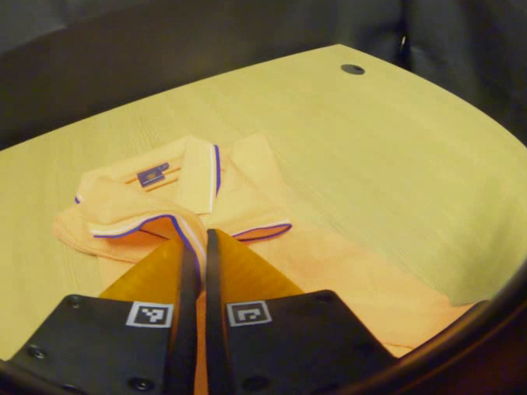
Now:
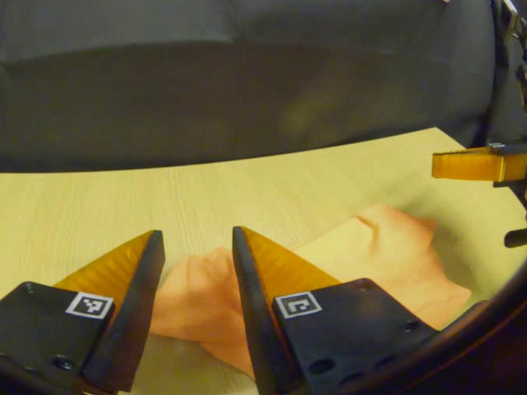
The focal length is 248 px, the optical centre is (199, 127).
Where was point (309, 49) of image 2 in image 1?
[132, 11]
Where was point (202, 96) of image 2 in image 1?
[63, 70]
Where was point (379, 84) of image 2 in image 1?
[225, 18]
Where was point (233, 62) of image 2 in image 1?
[75, 40]
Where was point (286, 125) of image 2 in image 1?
[138, 73]
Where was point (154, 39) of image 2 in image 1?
[22, 42]
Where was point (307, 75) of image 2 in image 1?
[139, 30]
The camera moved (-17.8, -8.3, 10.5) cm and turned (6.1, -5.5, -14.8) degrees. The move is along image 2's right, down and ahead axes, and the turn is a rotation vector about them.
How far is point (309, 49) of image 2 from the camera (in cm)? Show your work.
Match in image 1: (132, 11)
Lens distortion: too large to triangulate
Estimated depth ≈ 31.3 cm
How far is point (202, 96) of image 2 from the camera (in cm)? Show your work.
Match in image 1: (63, 70)
Lens distortion: too large to triangulate
Estimated depth ≈ 31.9 cm
